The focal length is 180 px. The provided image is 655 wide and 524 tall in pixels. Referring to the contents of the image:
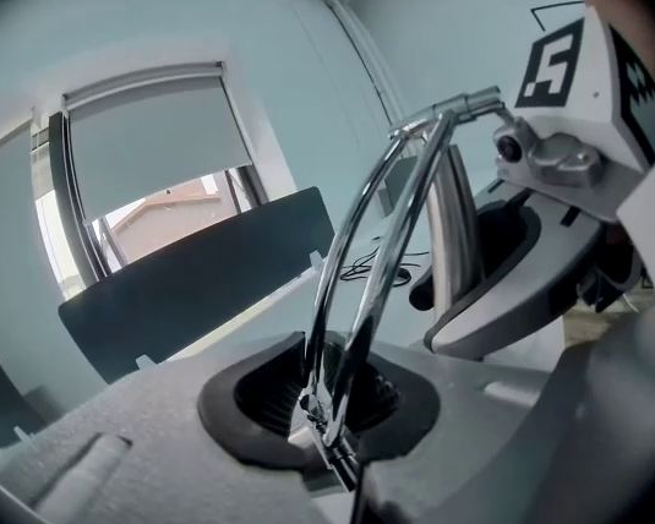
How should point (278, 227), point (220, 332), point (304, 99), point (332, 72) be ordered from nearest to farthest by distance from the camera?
point (220, 332)
point (278, 227)
point (304, 99)
point (332, 72)

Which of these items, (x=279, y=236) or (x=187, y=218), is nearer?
(x=279, y=236)

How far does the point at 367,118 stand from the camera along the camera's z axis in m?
0.97

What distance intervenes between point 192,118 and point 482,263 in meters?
0.98

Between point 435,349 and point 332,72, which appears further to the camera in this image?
point 332,72

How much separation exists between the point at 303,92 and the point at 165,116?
612mm

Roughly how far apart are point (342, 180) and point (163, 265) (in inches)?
29.63

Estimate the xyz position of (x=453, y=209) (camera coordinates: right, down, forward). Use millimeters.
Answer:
(62, -24, 79)

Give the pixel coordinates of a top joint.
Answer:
(468, 107)

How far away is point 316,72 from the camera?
693 millimetres

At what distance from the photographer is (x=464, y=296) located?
0.259 ft

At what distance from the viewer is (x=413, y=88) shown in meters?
1.07

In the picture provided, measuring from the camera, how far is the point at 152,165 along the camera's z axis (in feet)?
1.52

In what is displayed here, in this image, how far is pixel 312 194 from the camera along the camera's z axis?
0.58 m

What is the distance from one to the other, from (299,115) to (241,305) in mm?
766

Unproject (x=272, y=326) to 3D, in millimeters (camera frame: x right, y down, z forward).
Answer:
(-126, 151, 411)

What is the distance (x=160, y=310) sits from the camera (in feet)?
1.10

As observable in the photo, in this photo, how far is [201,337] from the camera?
1.306 feet
